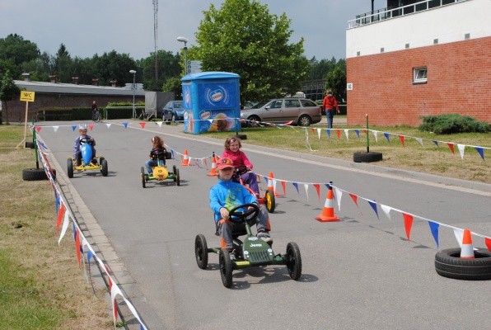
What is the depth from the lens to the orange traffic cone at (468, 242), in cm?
648.8
